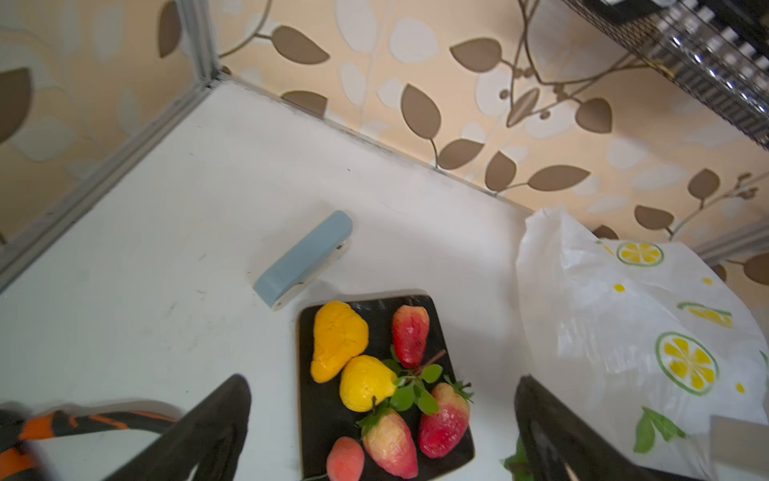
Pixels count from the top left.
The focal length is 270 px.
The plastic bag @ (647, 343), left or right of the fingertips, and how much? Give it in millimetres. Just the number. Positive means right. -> 325
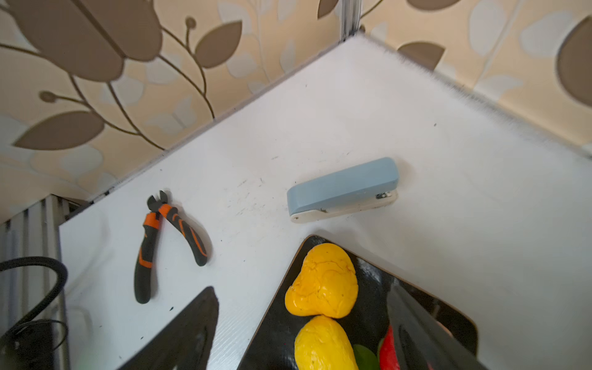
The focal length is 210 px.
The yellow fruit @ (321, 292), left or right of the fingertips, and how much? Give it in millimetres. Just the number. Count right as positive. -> 21
